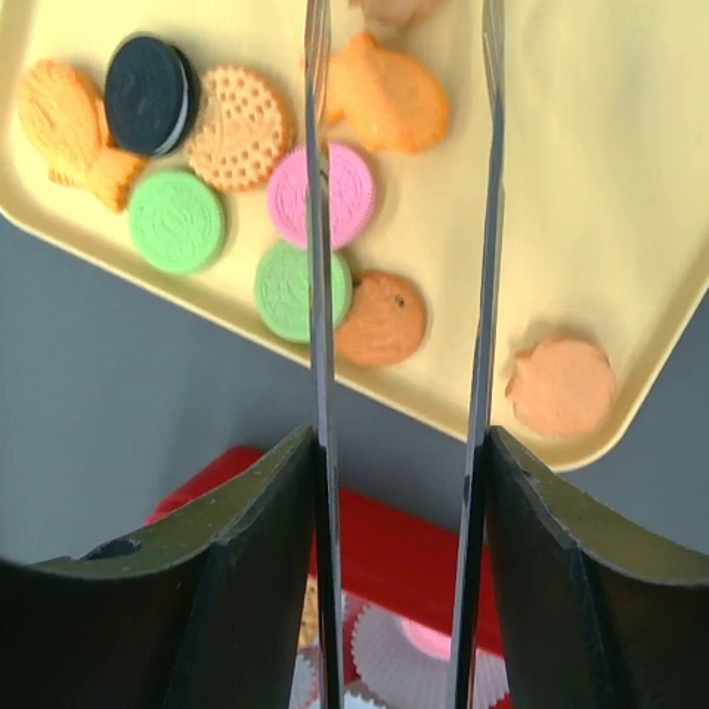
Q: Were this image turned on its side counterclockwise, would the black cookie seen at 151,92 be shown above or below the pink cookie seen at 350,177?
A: below
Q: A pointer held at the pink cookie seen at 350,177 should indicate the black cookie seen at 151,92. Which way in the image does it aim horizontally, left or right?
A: left
